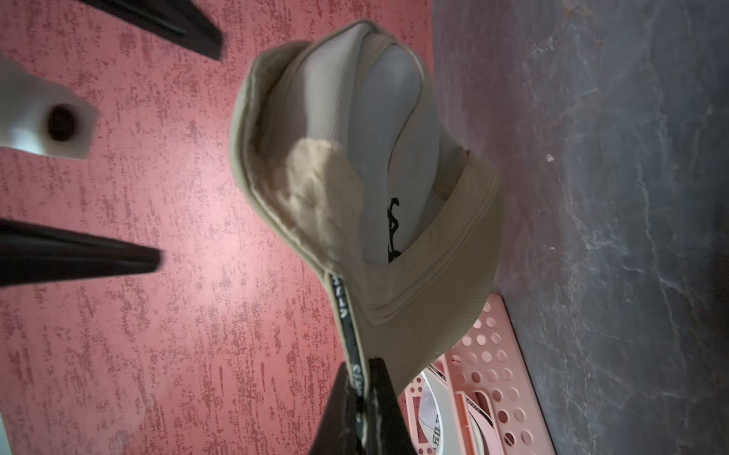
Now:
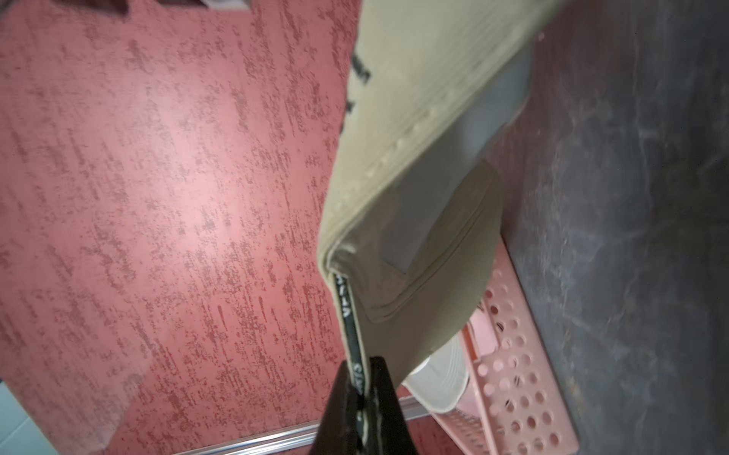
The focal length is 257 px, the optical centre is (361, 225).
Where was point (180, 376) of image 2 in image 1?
[167, 441]
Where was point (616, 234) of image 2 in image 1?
[646, 386]
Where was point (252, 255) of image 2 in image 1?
[261, 317]
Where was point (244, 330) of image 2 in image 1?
[240, 397]
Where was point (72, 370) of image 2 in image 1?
[66, 416]
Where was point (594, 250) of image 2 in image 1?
[622, 397]
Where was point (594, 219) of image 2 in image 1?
[619, 361]
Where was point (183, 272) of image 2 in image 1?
[193, 326]
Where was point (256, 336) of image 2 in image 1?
[252, 407]
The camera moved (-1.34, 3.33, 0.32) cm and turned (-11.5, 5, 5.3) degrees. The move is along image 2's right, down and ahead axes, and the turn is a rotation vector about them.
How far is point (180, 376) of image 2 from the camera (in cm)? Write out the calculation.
Match in image 1: (167, 441)
Lens distortion: small, but non-square pixels can throw off triangulation
Depth by eye: about 59.5 cm
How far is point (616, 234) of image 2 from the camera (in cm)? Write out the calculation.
Match in image 1: (646, 386)
Lens distortion: small, but non-square pixels can throw off triangulation
Depth by eye: about 16.5 cm
